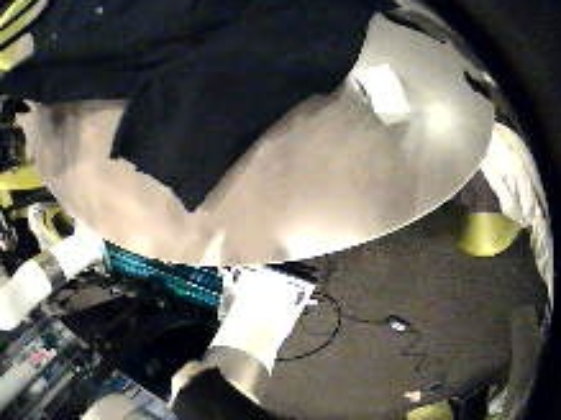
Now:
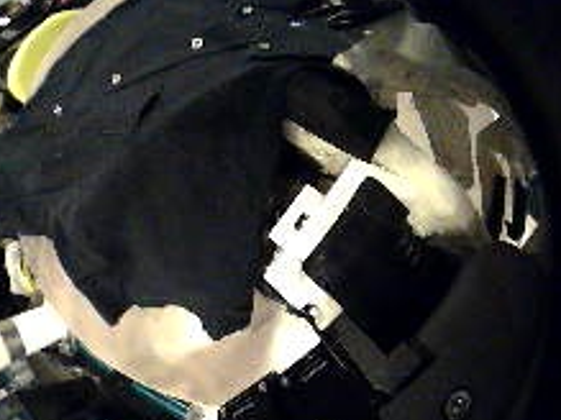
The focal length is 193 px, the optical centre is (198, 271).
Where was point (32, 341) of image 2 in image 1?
[70, 264]
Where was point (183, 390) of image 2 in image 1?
[211, 253]
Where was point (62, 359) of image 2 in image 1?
[99, 281]
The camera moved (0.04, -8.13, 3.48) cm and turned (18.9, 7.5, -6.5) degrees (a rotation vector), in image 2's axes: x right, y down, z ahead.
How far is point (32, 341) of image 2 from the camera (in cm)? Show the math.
Same point in image 1: (70, 264)
Lens distortion: too large to triangulate
Estimated depth ≈ 32.6 cm
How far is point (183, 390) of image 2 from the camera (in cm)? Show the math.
Same point in image 1: (211, 253)
Lens distortion: too large to triangulate
Estimated depth ≈ 20.4 cm
